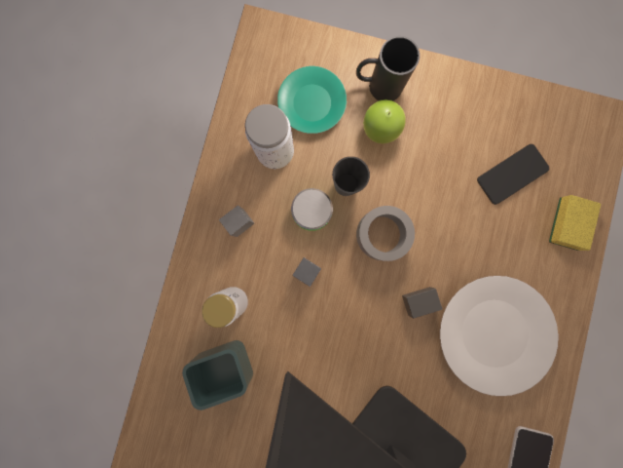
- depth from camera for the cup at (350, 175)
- 706 mm.
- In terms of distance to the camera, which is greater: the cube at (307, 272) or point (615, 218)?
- Point (615, 218).
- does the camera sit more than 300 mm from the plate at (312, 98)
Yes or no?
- Yes.
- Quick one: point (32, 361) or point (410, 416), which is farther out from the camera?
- Point (32, 361).
